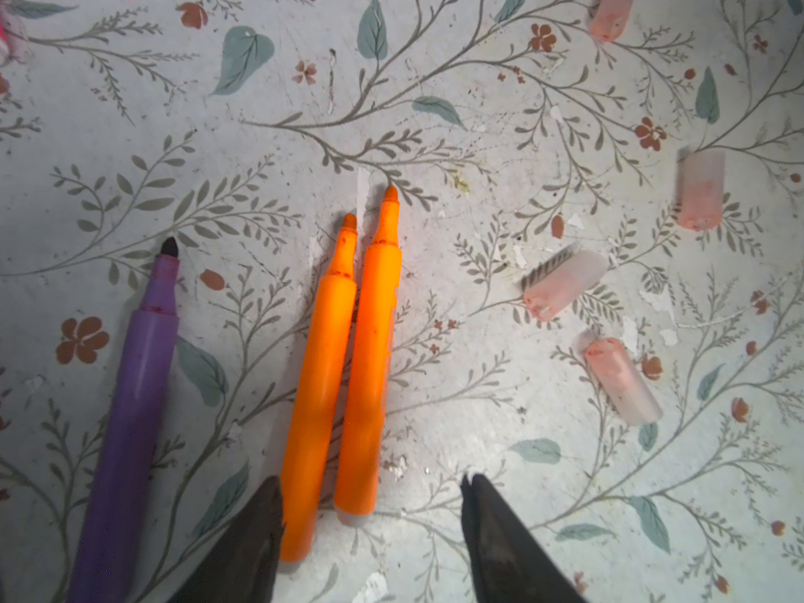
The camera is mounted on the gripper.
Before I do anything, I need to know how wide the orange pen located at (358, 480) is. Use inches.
About 0.6 inches.
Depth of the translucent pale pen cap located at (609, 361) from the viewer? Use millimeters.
149 millimeters.
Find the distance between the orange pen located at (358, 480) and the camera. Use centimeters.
It's roughly 12.1 centimeters from the lens.
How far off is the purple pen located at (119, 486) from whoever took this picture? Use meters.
0.109 meters or so.
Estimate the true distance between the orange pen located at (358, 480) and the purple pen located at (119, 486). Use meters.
Roughly 0.077 meters.
